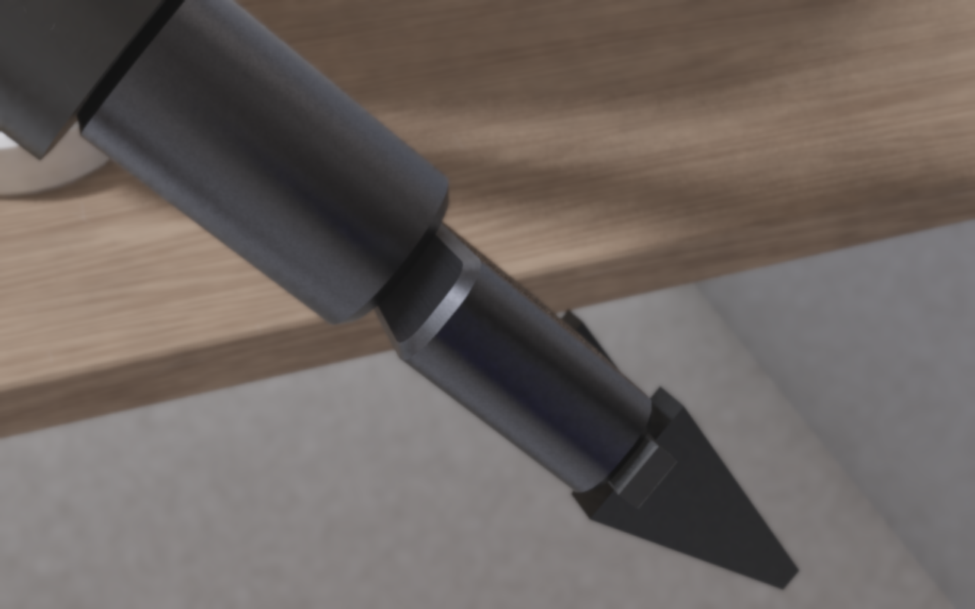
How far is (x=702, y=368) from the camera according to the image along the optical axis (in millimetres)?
1779

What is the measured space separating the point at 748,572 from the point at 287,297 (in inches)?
13.83

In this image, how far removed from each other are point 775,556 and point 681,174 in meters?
0.411

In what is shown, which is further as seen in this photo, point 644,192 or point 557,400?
point 644,192

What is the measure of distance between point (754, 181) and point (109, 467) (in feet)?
3.955

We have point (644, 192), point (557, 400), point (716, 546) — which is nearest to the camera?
point (557, 400)

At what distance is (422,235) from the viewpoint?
26.5cm

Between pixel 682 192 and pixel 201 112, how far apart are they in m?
0.435

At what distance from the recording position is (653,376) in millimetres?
1768

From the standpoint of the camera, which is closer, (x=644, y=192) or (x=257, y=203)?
(x=257, y=203)

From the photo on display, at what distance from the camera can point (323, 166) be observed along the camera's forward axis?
25.7 centimetres

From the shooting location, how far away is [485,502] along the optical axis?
1.582 metres

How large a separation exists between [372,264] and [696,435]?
0.248ft

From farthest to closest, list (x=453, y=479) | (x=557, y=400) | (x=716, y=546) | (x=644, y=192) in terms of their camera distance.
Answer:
(x=453, y=479), (x=644, y=192), (x=716, y=546), (x=557, y=400)

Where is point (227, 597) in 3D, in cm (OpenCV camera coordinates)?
(-30.2, 34.1, 146.9)

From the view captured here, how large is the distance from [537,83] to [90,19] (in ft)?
1.766

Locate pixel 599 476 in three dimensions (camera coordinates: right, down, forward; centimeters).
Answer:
(2.2, 3.3, 24.5)

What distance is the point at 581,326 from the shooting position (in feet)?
1.080

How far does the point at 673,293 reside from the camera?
192.3 centimetres

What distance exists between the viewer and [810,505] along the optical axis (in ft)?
5.129

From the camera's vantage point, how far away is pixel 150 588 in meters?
1.483

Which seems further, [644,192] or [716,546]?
[644,192]

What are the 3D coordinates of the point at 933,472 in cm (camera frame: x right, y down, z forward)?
(49.9, 18.8, 141.4)
